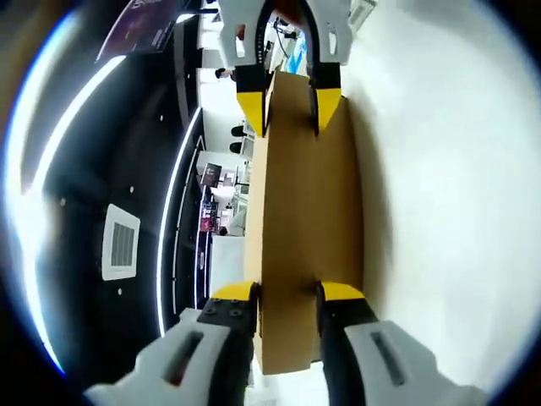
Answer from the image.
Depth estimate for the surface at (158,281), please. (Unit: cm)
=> Depth: 293.6cm.
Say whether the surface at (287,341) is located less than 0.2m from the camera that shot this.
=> yes
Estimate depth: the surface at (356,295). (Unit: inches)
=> I'd estimate 3.3in.
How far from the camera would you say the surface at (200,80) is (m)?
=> The surface at (200,80) sits about 3.554m away.
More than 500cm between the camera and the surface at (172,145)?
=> no
